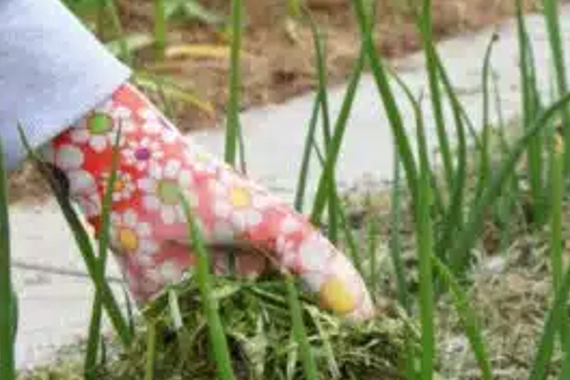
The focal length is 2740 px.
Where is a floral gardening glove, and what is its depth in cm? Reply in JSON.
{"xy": [186, 197], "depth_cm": 116.0}
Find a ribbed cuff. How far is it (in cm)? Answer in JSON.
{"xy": [22, 70], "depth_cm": 117.9}
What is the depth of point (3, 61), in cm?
117.7
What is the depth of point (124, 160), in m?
1.200
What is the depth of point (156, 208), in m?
1.198
